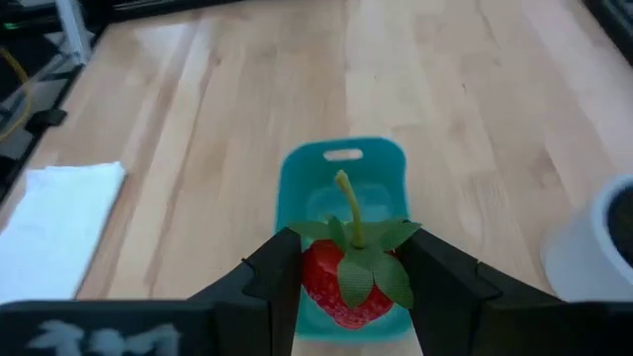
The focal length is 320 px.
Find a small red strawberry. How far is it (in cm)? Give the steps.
Location: (354, 273)
Edge pixels: (321, 222), (412, 305)
Size in the image = sqrt((412 - 321)**2 + (305 - 222)**2) = 123 px
Physical size ~ 3.6 cm
Distance = focal length * physical size / size in the image = 320 * 3.6 / 123 = 9.4 cm
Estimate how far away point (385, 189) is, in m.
0.298
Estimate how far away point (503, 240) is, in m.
0.265
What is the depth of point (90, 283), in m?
0.308
